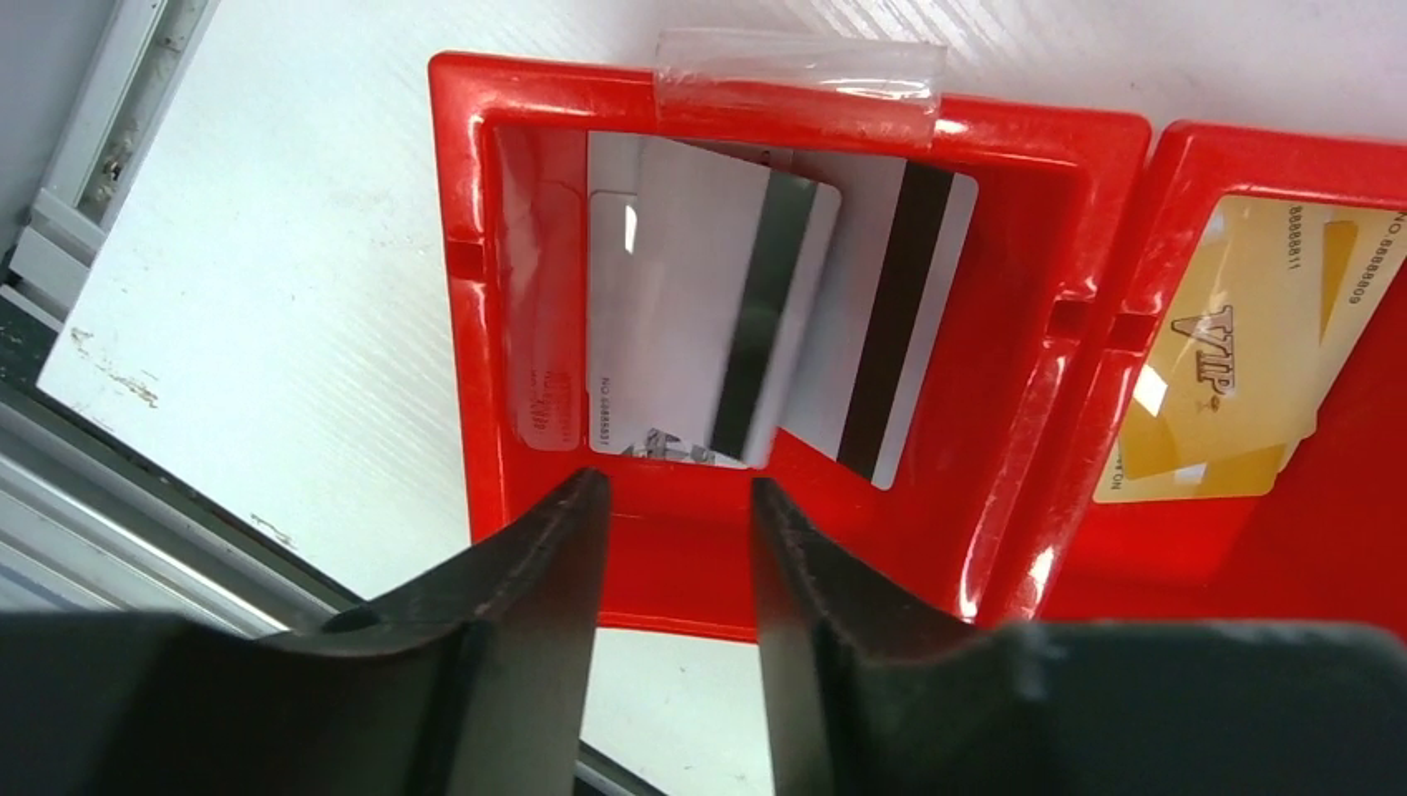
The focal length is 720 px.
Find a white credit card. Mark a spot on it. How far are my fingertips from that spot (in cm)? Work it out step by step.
Where the fingertips would meet: pixel (674, 489), depth ~ 14.9 cm
White credit card: pixel (705, 281), depth ~ 20.6 cm
Forward = object depth - fingertip depth = 20.6 - 14.9 = 5.7 cm
Right of the fingertips ~ 0.7 cm
Down from the fingertips ~ -5.3 cm
Distance = sqrt(forward**2 + right**2 + down**2) = sqrt(5.7**2 + 0.7**2 + (-5.3)**2) = 7.8 cm
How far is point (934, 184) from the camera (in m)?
0.164
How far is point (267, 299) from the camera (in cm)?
23.2
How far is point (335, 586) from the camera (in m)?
0.298
